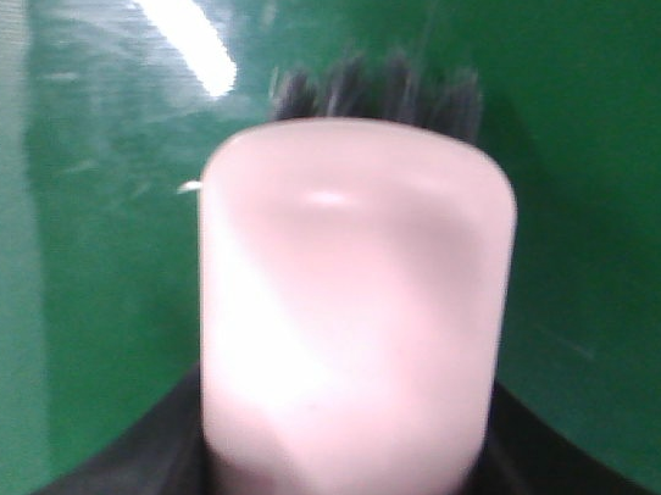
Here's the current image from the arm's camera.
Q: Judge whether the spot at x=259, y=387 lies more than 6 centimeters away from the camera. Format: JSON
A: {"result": true}
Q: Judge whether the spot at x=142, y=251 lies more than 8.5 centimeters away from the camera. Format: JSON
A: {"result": true}
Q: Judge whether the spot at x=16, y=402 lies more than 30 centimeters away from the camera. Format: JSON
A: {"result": false}
